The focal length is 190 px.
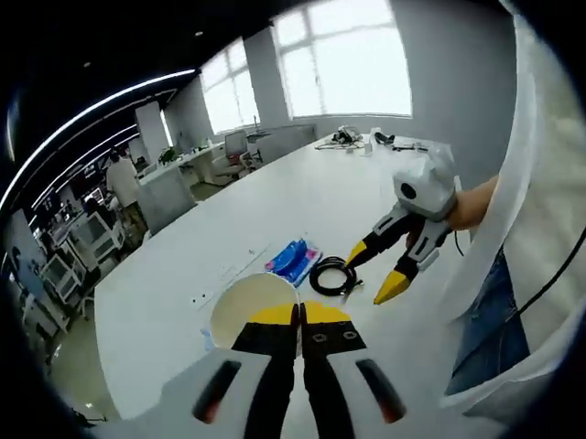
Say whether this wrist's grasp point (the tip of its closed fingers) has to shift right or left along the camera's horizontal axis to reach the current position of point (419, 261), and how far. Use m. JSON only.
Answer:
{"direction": "right", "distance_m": 0.139}

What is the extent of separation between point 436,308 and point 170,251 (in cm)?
87.1

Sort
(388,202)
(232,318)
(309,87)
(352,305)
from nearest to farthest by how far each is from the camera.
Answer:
(232,318) < (352,305) < (388,202) < (309,87)

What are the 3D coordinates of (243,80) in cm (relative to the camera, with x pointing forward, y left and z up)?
(270.2, 100.9, 244.6)

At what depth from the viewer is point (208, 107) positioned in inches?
140.91

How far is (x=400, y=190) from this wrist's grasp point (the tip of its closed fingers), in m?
0.178

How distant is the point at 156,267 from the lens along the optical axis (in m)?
0.568

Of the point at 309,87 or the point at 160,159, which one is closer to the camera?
the point at 309,87

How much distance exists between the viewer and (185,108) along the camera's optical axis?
4073 millimetres

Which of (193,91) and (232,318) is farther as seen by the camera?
(193,91)

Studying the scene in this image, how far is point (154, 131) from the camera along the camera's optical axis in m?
3.850

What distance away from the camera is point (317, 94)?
2.217 m

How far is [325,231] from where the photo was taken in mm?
583

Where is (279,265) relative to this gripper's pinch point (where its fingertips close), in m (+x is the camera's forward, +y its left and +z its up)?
(0.341, 0.047, -0.069)

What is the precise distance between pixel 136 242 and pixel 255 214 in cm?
257.7

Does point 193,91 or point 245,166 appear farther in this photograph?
point 193,91

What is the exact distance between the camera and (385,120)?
187.6cm

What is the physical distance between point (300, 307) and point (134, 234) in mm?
3017

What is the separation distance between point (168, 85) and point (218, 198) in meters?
4.905

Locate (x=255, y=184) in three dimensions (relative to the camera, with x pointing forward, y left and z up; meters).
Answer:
(1.019, 0.242, 0.179)

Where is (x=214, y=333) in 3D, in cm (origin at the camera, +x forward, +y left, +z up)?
(12.2, 6.7, -9.1)

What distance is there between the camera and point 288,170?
43.02 inches

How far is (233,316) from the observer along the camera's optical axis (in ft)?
0.434

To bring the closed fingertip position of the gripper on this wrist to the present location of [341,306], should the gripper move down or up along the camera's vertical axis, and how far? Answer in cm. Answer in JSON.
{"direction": "down", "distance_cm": 13.6}

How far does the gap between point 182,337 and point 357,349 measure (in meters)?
0.476

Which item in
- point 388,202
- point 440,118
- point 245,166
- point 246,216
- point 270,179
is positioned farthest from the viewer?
point 245,166

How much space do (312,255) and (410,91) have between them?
210.5cm
